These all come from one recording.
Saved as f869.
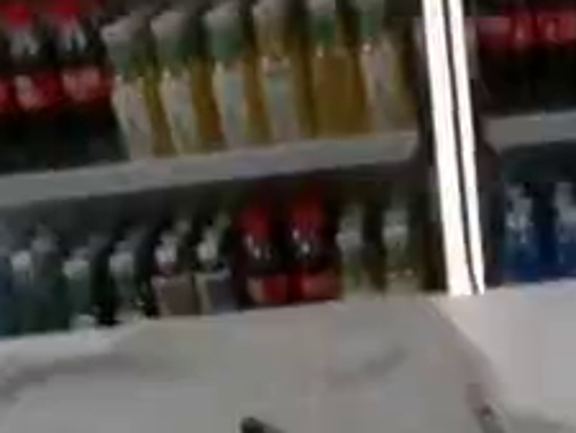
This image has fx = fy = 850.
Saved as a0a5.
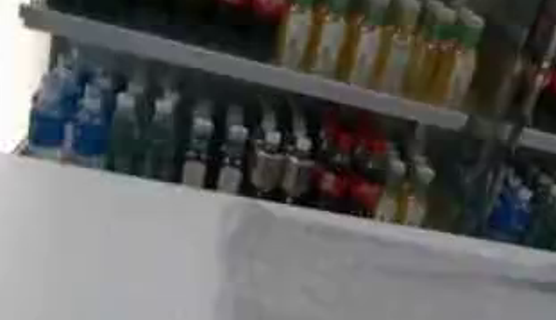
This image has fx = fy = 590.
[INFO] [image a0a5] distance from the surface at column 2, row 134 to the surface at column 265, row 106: 0.63 m
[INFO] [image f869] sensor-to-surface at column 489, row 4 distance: 1.16 m
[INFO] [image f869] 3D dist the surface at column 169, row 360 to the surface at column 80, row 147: 0.90 m
